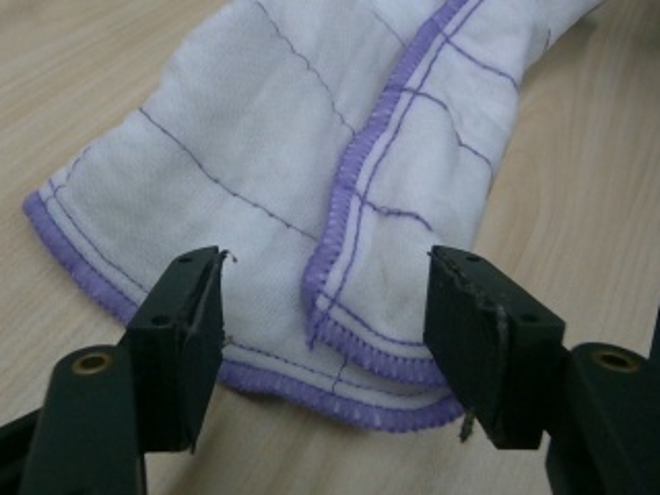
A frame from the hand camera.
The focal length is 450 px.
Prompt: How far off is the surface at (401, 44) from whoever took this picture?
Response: 172 mm

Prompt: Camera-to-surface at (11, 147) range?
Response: 130 mm

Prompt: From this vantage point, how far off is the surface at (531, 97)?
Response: 204 mm

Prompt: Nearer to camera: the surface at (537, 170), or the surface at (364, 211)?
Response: the surface at (364, 211)

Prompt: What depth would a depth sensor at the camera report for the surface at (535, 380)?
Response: 72 mm

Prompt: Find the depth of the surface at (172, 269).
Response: 85 mm

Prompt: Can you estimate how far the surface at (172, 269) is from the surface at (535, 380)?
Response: 66 mm

